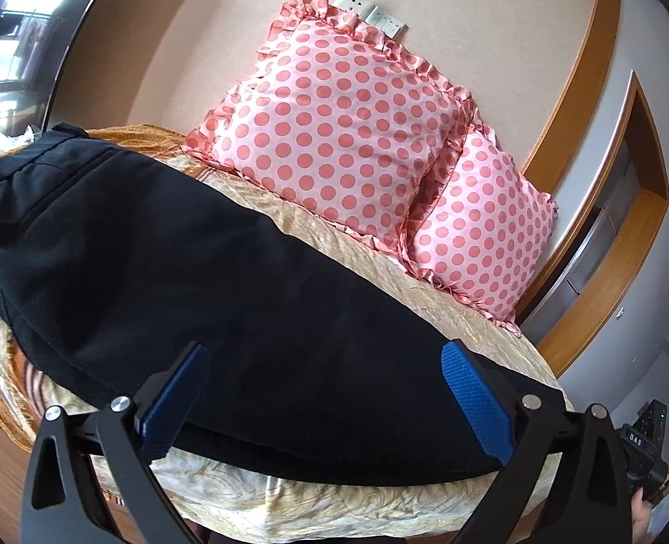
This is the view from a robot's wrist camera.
[request] What's the depth of the bed near (x=327, y=493) in this frame? Use a full sentence.
[reply] The bed near (x=327, y=493) lies at roughly 5.0 inches from the camera.
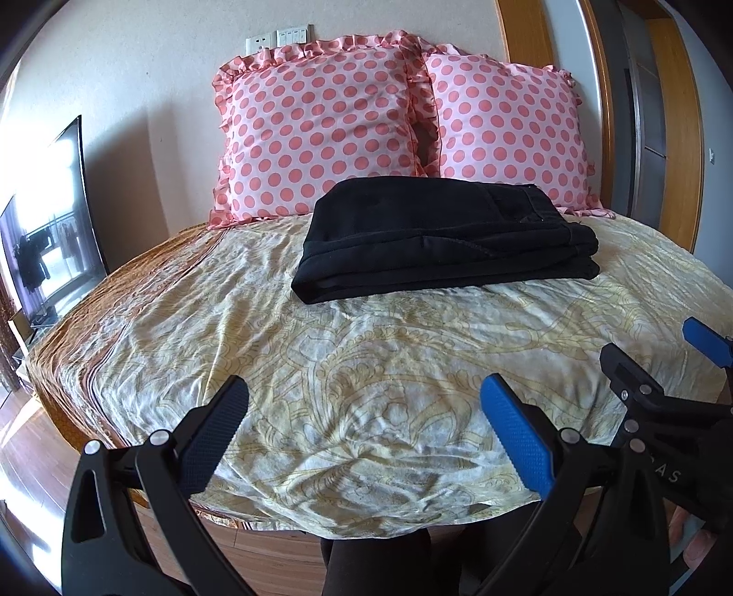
[request] What's the depth of the bed near (x=412, y=367) in this frame? Use a full sentence.
[reply] The bed near (x=412, y=367) lies at roughly 6.3 inches from the camera.
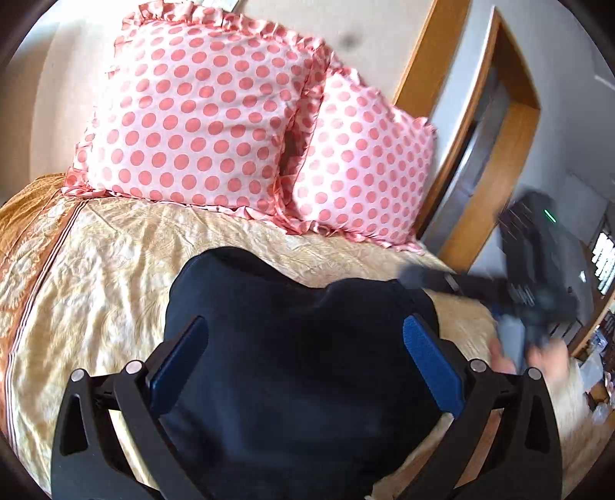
[request] What's the depth of the yellow bedspread near (x=115, y=250) in this frame? Use a full sentence.
[reply] The yellow bedspread near (x=115, y=250) lies at roughly 9.6 inches from the camera.
